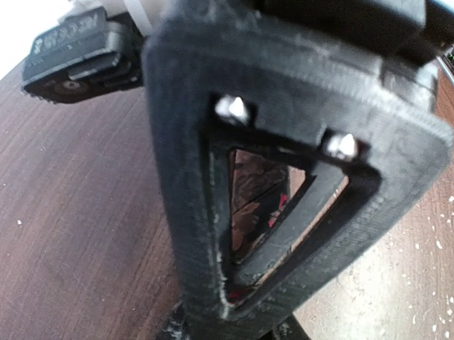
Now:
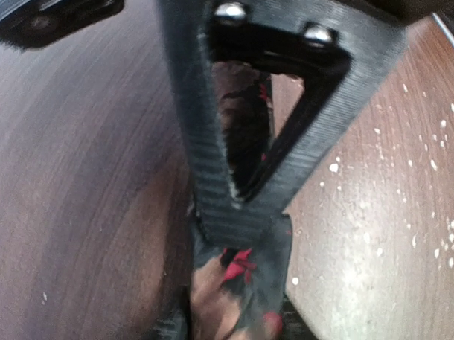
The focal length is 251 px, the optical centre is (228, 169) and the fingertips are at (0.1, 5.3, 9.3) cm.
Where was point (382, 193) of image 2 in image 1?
[389, 279]
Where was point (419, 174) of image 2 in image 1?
[424, 257]
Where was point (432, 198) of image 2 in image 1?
[434, 278]
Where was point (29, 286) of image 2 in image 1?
out of view
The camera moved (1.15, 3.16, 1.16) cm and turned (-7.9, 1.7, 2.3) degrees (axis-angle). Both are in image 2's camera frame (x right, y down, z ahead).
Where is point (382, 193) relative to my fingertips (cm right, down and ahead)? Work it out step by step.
Same point in image 1: (389, 279)
Lens distortion: too large to triangulate
Depth ≈ 11.7 cm
Right of the camera ≈ 8.2 cm
Down from the camera ≈ 1.3 cm
From the fingertips = (right, down, depth) − fingertips = (8.2, 1.3, 11.7) − (0.1, 5.3, 9.3) = (8.1, -4.0, 2.4) cm
Would closing now pinch that exact spot? no
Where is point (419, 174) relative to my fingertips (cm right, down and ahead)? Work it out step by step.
Same point in image 1: (424, 257)
Lens distortion: too large to triangulate
Depth ≈ 12.1 cm
Right of the camera ≈ 11.5 cm
Down from the camera ≈ 0.3 cm
From the fingertips = (right, down, depth) − fingertips = (11.5, 0.3, 12.1) − (0.1, 5.3, 9.3) = (11.4, -5.0, 2.8) cm
Would closing now pinch that exact spot? no
